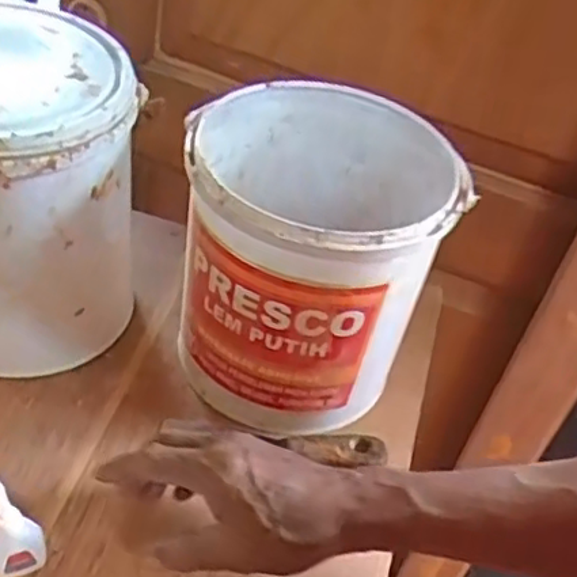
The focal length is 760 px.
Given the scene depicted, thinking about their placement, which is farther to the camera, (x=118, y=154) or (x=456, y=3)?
(x=456, y=3)

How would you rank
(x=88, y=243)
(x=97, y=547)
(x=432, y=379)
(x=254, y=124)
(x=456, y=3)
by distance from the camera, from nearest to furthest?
(x=97, y=547), (x=88, y=243), (x=254, y=124), (x=456, y=3), (x=432, y=379)

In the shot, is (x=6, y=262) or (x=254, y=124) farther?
(x=254, y=124)

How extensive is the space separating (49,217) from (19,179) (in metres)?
0.037

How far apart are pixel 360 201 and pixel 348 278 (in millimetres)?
158

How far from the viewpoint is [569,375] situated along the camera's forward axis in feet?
2.685

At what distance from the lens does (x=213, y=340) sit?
0.543m

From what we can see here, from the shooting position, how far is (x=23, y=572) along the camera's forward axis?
452mm

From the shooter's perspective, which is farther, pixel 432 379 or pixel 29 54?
pixel 432 379

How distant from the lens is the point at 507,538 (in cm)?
41.6

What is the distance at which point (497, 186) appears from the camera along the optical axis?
830mm

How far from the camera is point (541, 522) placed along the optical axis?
0.410 meters

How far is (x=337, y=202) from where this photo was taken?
24.62 inches

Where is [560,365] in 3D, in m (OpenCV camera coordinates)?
(0.286, 0.084, 0.817)

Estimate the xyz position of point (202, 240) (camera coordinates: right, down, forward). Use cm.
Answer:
(-5.6, -3.0, 50.6)

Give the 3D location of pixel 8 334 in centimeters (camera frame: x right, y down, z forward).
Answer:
(-20.7, 3.4, 55.3)

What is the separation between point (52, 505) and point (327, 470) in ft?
0.637

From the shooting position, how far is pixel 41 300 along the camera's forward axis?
0.538 meters

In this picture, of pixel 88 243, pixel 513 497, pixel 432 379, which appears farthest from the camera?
pixel 432 379

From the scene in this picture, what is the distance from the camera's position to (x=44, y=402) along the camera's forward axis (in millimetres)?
567

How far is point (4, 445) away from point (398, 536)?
0.288 meters

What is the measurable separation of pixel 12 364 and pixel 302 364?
0.741 ft

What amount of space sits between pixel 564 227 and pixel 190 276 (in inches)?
18.71
